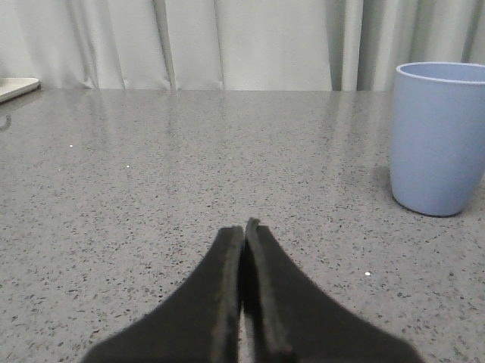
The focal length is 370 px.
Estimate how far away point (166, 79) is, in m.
0.670
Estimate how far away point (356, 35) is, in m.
0.636
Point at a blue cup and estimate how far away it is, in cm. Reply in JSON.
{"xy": [439, 136], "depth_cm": 25.2}
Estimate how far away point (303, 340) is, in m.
0.061
